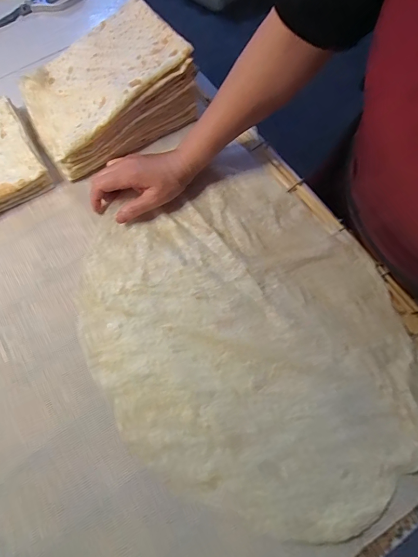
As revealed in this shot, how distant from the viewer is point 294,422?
0.45m

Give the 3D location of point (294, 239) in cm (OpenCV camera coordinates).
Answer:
(10.9, -5.5, 51.0)

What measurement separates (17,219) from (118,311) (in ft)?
0.65

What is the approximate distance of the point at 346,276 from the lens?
497mm

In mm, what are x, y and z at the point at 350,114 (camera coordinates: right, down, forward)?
(199, -236, 538)

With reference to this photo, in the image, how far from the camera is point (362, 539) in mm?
433

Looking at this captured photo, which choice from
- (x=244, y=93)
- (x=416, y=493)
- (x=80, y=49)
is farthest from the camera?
(x=80, y=49)

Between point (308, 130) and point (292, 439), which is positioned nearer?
point (292, 439)

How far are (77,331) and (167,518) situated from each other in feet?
0.70

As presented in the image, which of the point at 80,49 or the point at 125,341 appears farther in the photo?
the point at 80,49

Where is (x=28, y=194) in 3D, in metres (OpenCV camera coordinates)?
(-0.256, -0.119, 0.502)

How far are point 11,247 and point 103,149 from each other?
183 millimetres

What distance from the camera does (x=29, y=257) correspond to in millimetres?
484

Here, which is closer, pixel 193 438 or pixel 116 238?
pixel 193 438

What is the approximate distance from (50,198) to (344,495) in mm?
494

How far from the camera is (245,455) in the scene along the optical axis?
43.9 cm

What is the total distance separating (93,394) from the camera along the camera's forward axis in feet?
1.46

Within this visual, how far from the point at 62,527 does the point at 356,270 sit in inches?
16.91

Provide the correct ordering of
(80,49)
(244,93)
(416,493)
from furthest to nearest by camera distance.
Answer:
1. (80,49)
2. (416,493)
3. (244,93)

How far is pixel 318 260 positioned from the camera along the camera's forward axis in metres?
0.50

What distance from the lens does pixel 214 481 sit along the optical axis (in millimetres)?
430

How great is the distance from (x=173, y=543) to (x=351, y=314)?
30.6 cm

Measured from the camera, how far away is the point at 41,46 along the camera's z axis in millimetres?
674
